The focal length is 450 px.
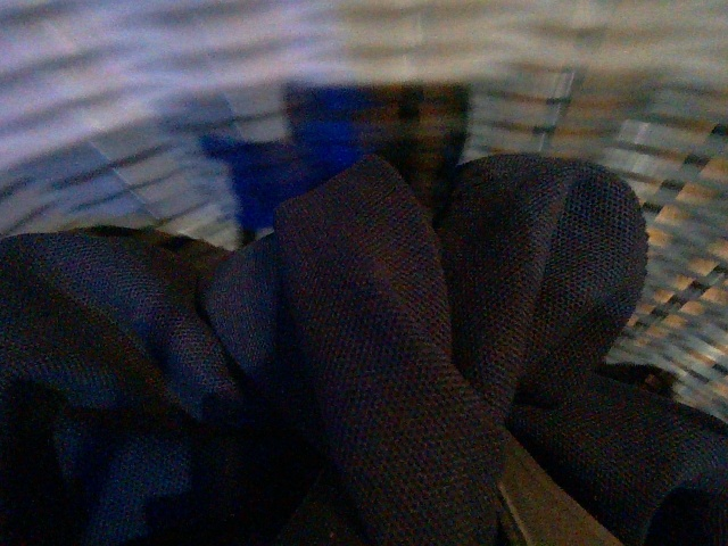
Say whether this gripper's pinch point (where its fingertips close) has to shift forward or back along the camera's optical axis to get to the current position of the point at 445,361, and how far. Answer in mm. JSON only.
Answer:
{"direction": "back", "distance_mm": 36}

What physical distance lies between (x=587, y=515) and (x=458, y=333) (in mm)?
30

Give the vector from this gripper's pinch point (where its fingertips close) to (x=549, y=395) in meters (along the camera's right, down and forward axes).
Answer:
(0.028, 0.000, -0.014)

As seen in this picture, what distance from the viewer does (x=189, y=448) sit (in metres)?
0.085

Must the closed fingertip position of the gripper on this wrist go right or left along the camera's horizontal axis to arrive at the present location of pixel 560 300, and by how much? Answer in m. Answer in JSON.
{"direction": "right", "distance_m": 0.026}

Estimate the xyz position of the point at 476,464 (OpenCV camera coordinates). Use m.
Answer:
(0.015, 0.025, 0.062)

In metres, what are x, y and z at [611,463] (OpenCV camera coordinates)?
(0.047, 0.035, 0.085)

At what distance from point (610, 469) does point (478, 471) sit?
3.9 cm

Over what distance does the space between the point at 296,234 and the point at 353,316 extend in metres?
0.022

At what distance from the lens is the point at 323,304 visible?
7.0 cm

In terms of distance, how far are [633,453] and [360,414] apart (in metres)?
0.059

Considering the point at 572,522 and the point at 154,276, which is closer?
the point at 572,522

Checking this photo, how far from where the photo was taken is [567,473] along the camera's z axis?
0.086m

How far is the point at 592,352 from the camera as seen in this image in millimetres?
85

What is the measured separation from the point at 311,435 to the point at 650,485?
63mm

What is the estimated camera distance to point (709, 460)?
87 mm

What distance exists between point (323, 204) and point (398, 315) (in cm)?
3.0

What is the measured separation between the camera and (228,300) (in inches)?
3.46

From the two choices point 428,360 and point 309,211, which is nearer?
point 428,360

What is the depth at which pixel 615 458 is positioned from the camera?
85mm

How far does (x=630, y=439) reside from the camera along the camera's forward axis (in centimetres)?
8.7

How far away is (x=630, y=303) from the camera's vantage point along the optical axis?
3.28 inches

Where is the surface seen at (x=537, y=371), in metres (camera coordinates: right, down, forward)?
(0.032, 0.017, 0.084)

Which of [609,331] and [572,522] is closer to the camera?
[572,522]

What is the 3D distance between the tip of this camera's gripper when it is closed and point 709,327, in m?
0.151
